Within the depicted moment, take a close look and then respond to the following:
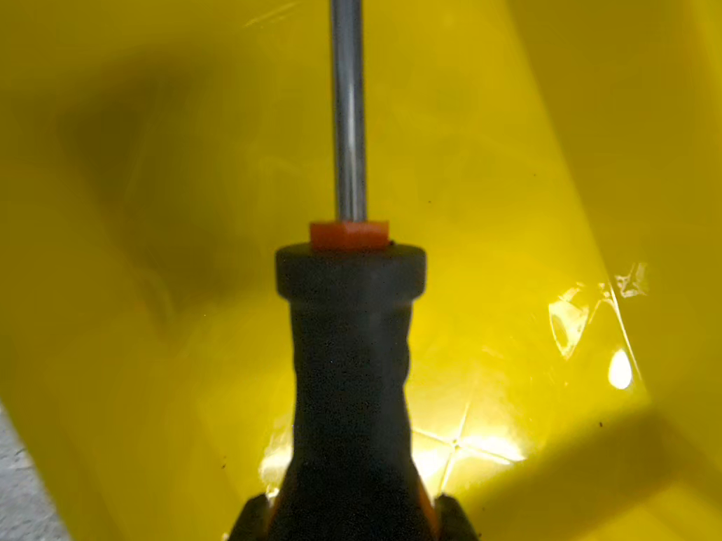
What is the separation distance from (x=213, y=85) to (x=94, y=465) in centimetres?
11.4

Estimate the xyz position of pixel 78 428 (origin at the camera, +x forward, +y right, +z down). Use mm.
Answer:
(100, -60, 31)

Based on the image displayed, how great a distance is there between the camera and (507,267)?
0.582 ft

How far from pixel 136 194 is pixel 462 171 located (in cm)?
11.4

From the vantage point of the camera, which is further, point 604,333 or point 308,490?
point 604,333

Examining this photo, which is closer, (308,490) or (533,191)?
(308,490)

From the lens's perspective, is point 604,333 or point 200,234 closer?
point 200,234

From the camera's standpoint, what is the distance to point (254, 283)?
0.543 ft

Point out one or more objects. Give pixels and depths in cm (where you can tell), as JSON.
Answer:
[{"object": "bin", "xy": [643, 192], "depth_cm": 14.2}, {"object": "screwdriver", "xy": [349, 366]}]

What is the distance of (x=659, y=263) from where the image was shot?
0.488 ft

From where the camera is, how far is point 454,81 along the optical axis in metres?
0.170

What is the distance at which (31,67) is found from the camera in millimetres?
125

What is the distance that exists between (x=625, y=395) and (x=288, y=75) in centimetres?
17.2

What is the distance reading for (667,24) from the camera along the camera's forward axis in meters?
0.114

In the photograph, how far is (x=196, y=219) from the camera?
0.529 feet

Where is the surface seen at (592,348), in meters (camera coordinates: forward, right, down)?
(0.184, 0.091, 0.028)

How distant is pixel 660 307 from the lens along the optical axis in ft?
0.513

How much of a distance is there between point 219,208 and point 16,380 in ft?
0.269
